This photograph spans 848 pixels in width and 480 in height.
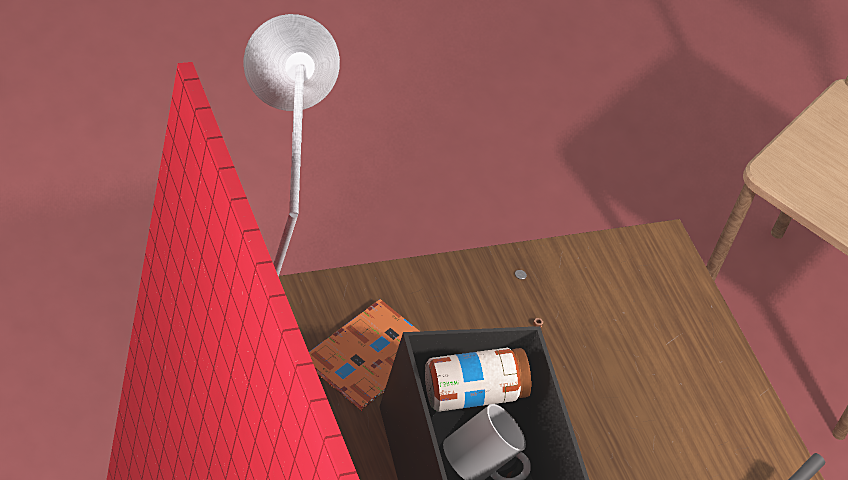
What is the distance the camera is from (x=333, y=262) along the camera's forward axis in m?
4.333

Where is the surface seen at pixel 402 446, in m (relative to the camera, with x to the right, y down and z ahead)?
(-0.030, 0.284, 2.951)

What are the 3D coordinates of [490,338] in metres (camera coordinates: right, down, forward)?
(0.092, 0.137, 2.978)

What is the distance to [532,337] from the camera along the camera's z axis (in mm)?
2998

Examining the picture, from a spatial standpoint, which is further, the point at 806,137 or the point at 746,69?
the point at 746,69

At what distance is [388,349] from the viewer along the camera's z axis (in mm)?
3118

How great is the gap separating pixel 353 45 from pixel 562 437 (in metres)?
2.028

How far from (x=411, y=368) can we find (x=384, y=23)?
205.7cm

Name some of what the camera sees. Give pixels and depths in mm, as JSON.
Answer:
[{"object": "jar", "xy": [477, 378], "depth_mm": 2881}, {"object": "mug", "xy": [486, 445], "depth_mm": 2888}]

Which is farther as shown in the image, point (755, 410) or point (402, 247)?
point (402, 247)

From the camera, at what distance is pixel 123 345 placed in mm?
4081

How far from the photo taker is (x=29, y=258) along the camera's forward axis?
4175 millimetres

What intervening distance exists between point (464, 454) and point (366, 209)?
1.598 meters

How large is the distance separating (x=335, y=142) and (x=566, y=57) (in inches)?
25.56

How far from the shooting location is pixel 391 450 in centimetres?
300.3

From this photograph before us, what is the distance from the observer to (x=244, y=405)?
269.7 centimetres

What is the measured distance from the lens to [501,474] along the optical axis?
297.7 centimetres

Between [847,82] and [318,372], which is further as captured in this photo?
[847,82]
